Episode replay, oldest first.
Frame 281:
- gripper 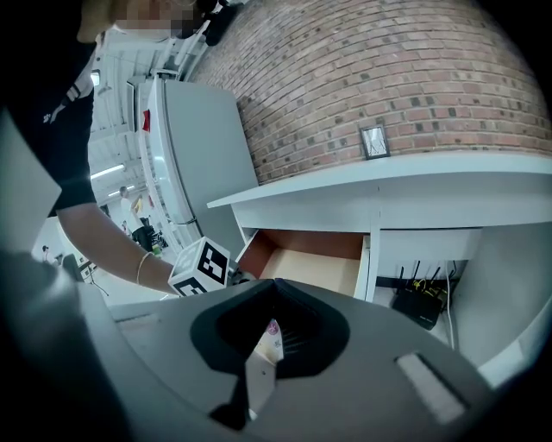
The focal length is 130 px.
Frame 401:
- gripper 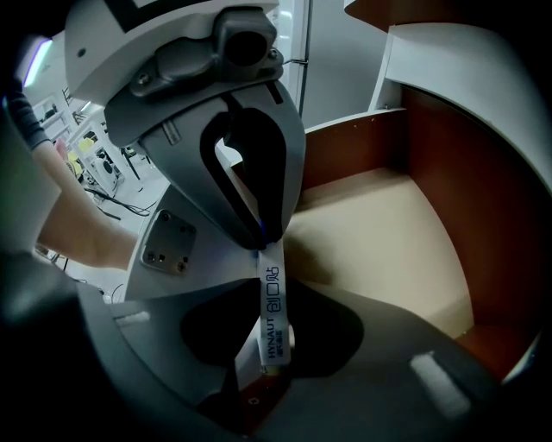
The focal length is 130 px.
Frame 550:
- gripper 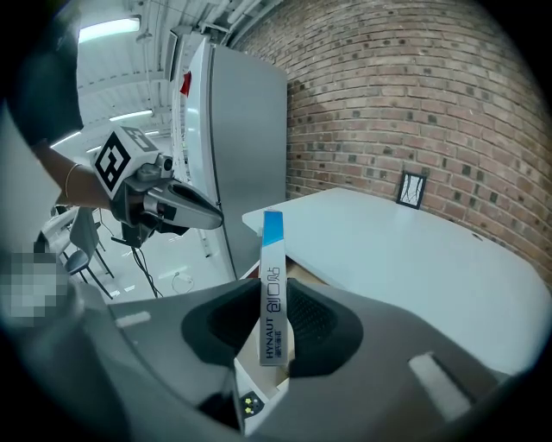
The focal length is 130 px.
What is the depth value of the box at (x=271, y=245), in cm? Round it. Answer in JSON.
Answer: {"estimate_cm": 12}
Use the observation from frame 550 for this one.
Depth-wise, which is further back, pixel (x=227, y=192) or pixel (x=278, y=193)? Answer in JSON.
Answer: {"estimate": "pixel (x=278, y=193)"}
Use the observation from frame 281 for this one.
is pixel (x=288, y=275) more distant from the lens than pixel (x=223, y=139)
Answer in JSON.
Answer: {"estimate": false}
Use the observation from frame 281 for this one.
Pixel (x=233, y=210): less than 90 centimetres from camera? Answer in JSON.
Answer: {"estimate": true}
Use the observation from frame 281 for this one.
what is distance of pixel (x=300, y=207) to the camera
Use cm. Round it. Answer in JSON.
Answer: {"estimate_cm": 21}
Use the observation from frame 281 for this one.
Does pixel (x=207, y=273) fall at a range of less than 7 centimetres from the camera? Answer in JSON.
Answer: {"estimate": false}
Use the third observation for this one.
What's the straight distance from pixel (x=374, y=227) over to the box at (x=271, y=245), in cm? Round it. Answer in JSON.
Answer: {"estimate_cm": 31}
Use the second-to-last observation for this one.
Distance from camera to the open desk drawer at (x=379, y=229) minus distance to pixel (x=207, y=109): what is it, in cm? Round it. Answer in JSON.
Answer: {"estimate_cm": 8}
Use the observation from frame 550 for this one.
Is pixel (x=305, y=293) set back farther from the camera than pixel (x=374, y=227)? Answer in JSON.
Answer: {"estimate": false}
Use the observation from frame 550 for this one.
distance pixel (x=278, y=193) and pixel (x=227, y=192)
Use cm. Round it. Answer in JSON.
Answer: {"estimate_cm": 38}
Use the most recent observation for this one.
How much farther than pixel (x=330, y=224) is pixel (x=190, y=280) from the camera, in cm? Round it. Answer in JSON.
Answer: {"estimate_cm": 60}
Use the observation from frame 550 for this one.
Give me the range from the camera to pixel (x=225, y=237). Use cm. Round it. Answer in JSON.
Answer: {"estimate_cm": 73}
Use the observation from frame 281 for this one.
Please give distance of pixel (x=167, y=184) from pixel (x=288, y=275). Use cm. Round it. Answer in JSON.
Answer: {"estimate_cm": 70}
